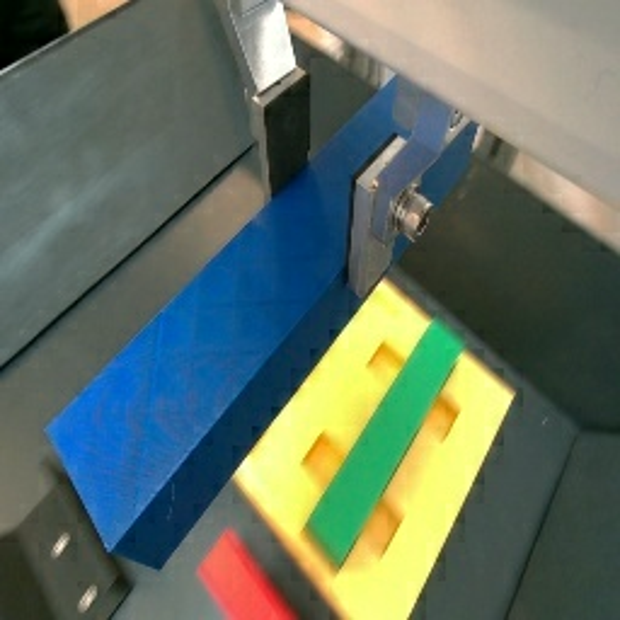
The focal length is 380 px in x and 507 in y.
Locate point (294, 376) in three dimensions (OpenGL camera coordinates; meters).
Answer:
(-0.003, -0.020, -0.147)

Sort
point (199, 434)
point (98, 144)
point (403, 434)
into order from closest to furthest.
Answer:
point (199, 434) → point (403, 434) → point (98, 144)

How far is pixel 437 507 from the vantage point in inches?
13.26

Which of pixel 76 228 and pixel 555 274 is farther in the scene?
pixel 76 228

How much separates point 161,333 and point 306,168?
0.266ft

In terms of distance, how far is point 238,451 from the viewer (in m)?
0.14

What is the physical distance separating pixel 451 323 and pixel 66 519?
462 millimetres

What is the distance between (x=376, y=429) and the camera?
0.34 meters

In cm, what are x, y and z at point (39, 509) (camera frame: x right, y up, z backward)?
(-26.6, -15.2, -37.9)

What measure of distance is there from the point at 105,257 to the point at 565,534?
1.887 feet

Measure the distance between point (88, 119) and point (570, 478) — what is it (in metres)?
0.65

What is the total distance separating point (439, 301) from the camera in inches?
19.05

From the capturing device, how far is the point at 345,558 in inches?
12.14

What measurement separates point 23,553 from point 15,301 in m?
0.22

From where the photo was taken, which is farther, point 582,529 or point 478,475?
point 478,475

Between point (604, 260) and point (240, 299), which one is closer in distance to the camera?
point (240, 299)

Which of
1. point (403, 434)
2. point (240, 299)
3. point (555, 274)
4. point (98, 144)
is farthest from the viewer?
point (98, 144)

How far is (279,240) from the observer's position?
0.492 ft

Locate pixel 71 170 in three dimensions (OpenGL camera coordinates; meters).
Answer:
(-0.299, 0.135, -0.483)

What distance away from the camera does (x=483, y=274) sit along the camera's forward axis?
42.7 cm

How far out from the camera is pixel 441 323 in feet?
1.57

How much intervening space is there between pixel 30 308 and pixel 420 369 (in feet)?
1.51

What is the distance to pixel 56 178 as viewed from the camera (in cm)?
47.5
